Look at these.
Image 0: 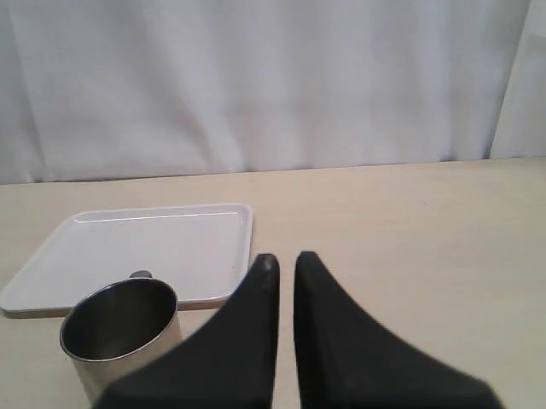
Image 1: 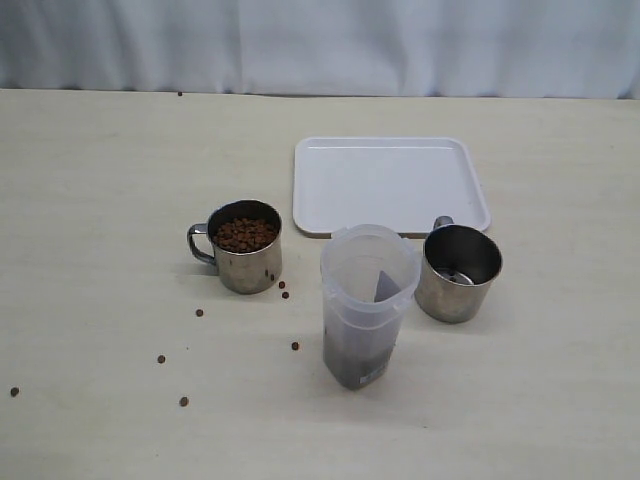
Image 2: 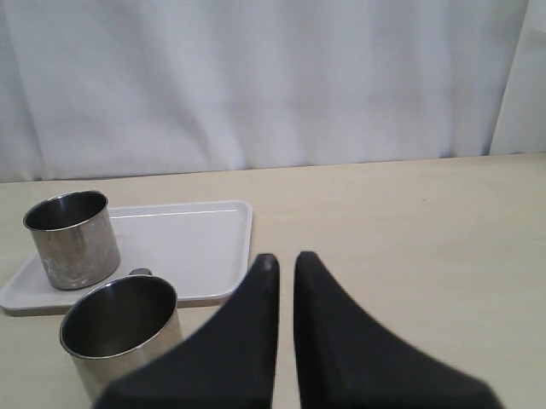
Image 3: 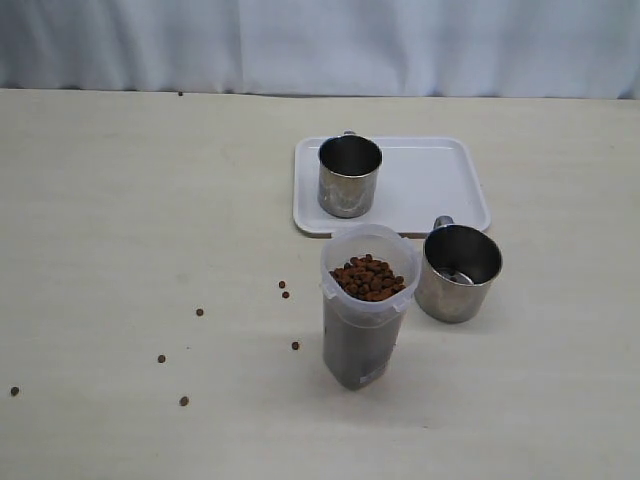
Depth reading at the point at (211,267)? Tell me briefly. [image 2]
About 0.493 m.
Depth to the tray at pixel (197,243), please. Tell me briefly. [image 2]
I'd say 0.542 m.
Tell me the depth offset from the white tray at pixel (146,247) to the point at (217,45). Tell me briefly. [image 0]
By about 0.087 m.
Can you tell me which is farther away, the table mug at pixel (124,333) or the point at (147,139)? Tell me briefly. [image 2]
The point at (147,139).
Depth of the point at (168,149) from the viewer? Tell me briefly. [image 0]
I'd say 0.722 m.
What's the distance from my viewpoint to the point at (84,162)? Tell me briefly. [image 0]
Approximately 0.737 m.
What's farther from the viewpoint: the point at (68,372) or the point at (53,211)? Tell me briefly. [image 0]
That's the point at (53,211).
